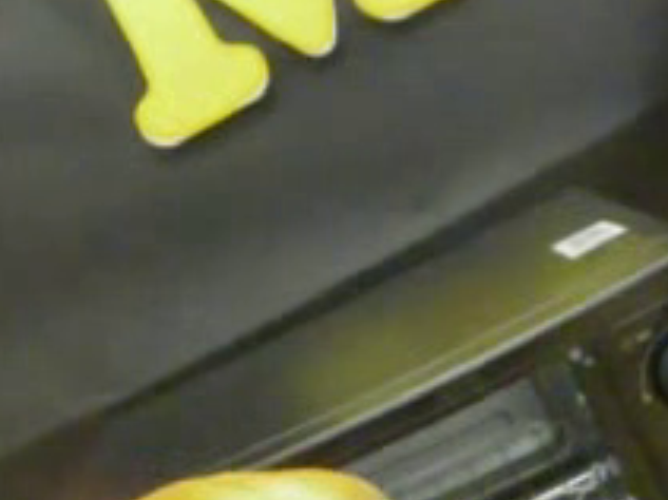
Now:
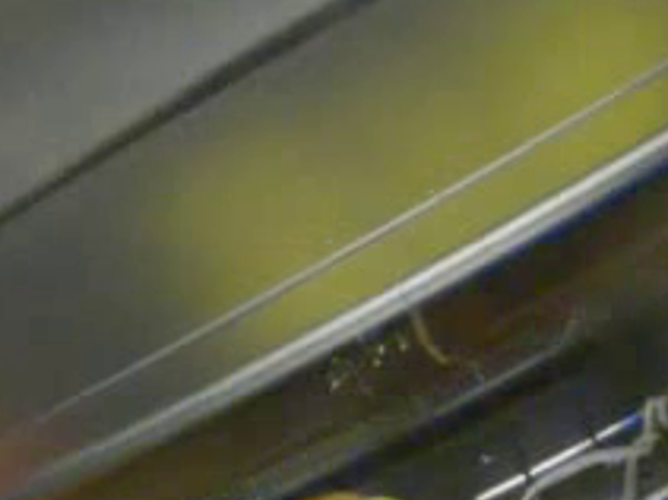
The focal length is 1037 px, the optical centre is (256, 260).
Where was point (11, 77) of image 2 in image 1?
[213, 266]
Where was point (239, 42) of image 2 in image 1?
[370, 253]
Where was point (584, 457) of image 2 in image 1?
out of view
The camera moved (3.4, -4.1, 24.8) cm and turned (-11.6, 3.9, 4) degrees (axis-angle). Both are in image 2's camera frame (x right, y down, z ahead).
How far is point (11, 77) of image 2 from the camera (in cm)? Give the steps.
Same point in image 1: (213, 266)
Lens distortion: too large to triangulate
Estimated depth ≈ 50.6 cm
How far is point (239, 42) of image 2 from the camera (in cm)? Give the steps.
Same point in image 1: (370, 253)
Lens distortion: too large to triangulate
Estimated depth ≈ 49.5 cm
